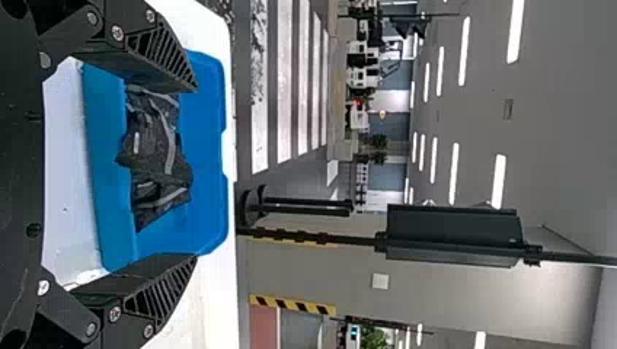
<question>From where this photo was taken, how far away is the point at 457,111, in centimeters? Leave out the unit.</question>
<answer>644.5</answer>
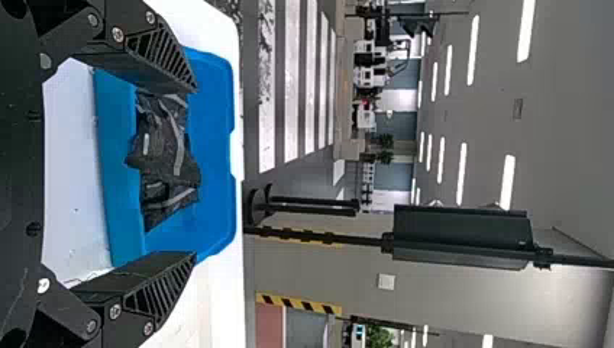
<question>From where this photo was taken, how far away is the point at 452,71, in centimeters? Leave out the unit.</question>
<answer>739.3</answer>
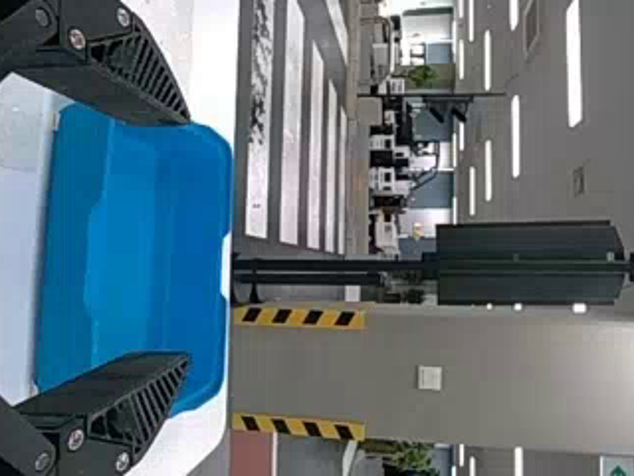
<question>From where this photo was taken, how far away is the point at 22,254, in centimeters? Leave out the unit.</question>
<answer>35.1</answer>
